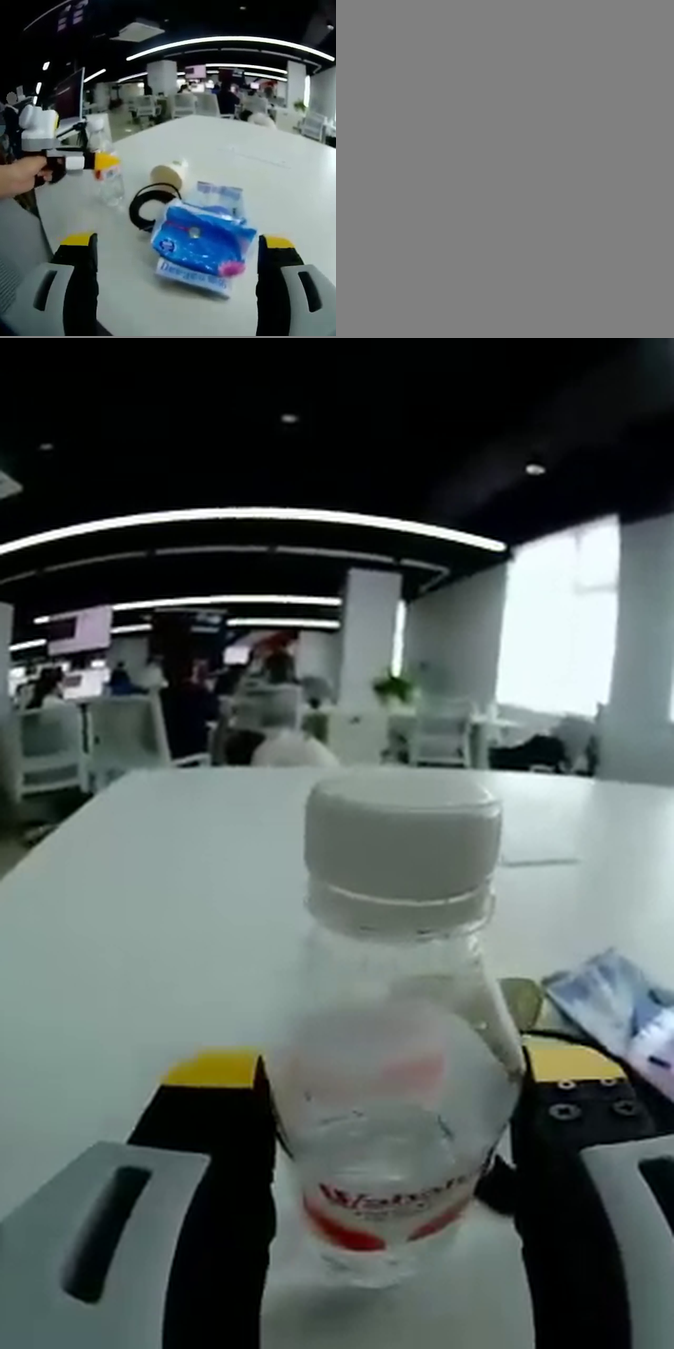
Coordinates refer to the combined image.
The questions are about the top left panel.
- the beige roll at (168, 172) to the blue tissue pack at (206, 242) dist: 16.4 centimeters
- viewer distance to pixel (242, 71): 247.3 centimeters
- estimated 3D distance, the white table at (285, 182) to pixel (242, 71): 335.2 centimeters
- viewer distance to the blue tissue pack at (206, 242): 17.7 centimeters
